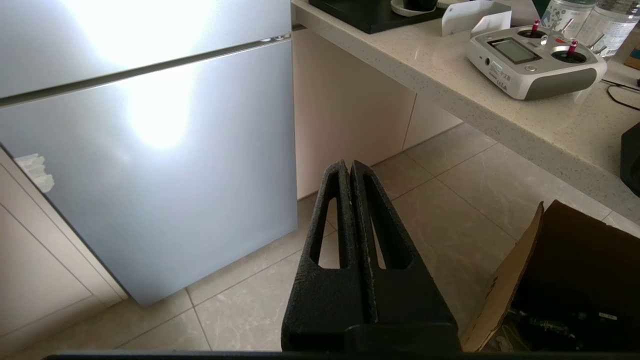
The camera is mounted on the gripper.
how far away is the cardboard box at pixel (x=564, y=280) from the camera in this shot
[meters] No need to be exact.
1.02 meters
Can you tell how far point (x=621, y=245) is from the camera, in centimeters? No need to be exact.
88 centimeters
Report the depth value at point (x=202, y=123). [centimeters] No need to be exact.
78 centimeters
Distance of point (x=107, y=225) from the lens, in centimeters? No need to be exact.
80 centimeters
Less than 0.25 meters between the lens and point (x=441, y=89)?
no
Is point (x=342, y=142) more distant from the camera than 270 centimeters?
no
